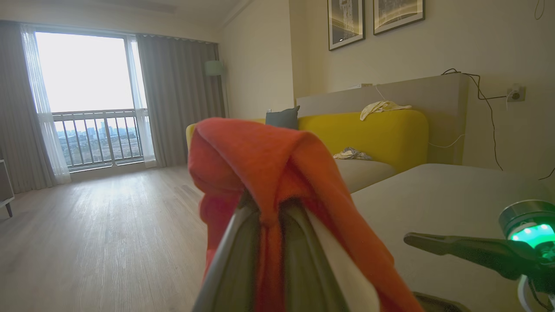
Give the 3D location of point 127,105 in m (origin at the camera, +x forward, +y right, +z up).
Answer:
(3.057, -2.157, 0.651)

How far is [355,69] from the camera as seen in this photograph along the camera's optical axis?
2.067 metres

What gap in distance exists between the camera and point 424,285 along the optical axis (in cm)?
38.7

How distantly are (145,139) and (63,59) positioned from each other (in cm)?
138.0

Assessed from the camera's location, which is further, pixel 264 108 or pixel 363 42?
pixel 264 108

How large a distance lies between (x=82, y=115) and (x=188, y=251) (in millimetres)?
2856

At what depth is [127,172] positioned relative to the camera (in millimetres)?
3018

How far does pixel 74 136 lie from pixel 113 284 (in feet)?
9.107

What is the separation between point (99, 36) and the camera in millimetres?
2789

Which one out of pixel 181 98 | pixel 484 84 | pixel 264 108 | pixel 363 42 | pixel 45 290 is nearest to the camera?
pixel 45 290

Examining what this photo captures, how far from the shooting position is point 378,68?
1.886m

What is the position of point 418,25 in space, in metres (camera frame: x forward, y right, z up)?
(1.587, 1.094, 0.957)

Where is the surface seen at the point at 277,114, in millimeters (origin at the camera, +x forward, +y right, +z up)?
(2086, 14, 347)

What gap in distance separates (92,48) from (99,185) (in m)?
1.844

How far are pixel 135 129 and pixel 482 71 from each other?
3.905 meters

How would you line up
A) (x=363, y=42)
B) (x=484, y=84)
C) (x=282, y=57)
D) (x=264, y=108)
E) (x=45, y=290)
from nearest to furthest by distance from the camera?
(x=45, y=290) → (x=484, y=84) → (x=363, y=42) → (x=282, y=57) → (x=264, y=108)

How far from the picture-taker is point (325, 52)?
232.3cm

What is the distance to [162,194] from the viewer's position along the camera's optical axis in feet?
6.632

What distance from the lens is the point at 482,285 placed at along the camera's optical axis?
1.178 feet

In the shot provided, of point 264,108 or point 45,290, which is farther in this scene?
point 264,108

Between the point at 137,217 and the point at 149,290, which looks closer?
the point at 149,290

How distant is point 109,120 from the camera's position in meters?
2.948

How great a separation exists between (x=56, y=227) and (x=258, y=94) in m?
2.427
